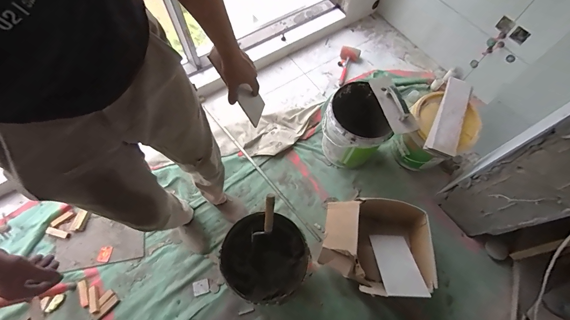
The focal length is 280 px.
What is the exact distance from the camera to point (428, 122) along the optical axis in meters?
1.249

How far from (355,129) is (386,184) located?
0.441 m

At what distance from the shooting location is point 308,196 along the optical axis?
1.417m

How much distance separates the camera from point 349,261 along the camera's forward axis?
1.165 meters

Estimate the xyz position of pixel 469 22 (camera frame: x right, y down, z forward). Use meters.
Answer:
(1.069, -0.799, 1.595)

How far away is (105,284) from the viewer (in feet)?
4.106

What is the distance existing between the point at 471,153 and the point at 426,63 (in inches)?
26.65

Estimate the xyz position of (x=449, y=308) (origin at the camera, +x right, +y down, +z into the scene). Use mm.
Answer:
(750, 679, 1252)

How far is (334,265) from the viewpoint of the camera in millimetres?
1177

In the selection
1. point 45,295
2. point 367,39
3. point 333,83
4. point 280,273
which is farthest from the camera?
point 367,39

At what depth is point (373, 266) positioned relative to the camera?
1233mm

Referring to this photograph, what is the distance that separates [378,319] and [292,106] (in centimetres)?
118.1

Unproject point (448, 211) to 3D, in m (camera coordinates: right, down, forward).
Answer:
(0.816, 0.257, 1.373)

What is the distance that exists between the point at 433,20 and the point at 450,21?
113 mm

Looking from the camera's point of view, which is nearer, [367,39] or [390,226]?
[390,226]

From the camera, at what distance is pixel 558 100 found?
53.45 inches

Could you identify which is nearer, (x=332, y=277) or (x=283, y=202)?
(x=332, y=277)

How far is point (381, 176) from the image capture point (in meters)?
1.458

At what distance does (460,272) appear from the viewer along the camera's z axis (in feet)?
4.296

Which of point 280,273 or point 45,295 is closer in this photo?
point 280,273

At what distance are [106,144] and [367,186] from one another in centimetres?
117.6

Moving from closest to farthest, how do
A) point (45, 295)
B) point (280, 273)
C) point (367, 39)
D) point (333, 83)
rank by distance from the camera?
1. point (280, 273)
2. point (45, 295)
3. point (333, 83)
4. point (367, 39)

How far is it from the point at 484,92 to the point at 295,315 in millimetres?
1645
